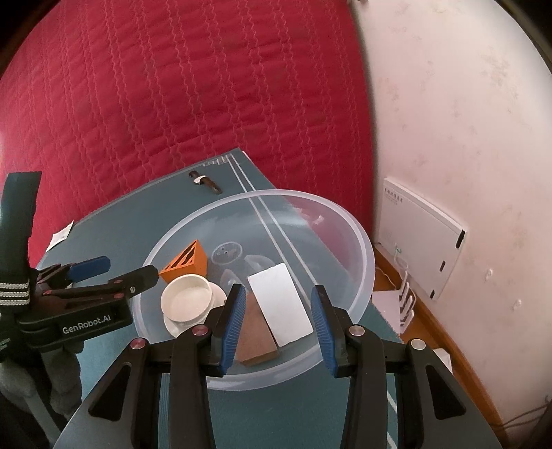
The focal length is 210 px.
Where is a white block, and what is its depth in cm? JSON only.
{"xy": [273, 286], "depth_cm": 15.1}
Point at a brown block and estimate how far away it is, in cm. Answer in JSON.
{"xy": [257, 346], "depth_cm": 13.3}
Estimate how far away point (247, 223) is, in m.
0.274
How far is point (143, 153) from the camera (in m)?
0.509
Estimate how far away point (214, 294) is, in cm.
16.9
